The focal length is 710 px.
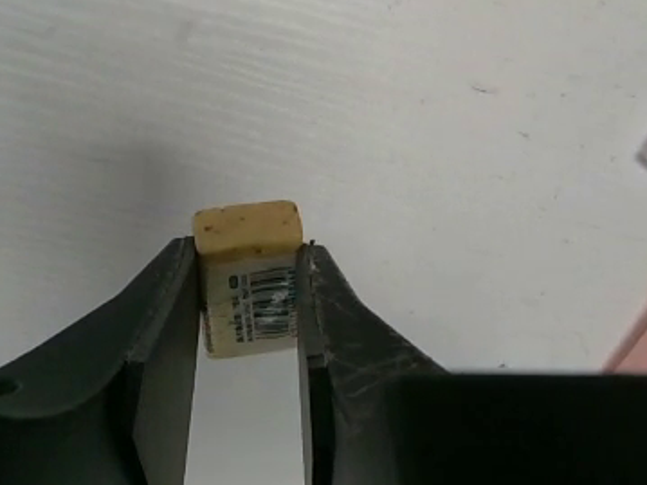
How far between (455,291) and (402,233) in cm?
3.5

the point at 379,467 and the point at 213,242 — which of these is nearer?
the point at 379,467

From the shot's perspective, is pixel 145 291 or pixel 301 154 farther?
pixel 301 154

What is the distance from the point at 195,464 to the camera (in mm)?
292

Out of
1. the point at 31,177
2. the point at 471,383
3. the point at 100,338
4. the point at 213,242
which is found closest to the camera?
the point at 471,383

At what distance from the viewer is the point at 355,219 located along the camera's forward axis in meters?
0.254

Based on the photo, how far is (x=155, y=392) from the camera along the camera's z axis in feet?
0.317

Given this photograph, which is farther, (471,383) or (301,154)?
(301,154)

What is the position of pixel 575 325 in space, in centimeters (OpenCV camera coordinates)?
(10.2, 3.3, 29.8)

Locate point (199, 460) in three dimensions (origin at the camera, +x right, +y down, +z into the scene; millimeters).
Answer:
(-51, 88, 291)

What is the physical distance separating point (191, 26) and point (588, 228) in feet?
0.547

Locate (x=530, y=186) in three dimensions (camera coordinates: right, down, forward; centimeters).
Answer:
(7.5, -2.1, 26.3)

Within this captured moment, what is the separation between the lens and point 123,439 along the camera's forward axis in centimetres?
7.8

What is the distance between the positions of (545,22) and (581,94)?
0.101ft

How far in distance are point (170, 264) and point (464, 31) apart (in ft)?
0.478

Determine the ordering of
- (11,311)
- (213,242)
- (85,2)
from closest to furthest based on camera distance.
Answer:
(213,242) < (85,2) < (11,311)

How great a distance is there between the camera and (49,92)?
0.211 meters

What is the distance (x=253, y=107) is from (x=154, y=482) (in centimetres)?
15.0

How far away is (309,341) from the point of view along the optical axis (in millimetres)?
98

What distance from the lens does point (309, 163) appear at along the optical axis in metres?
0.240

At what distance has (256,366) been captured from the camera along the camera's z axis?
0.275 m

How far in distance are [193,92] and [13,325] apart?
0.347ft

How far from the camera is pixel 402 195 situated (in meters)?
0.253
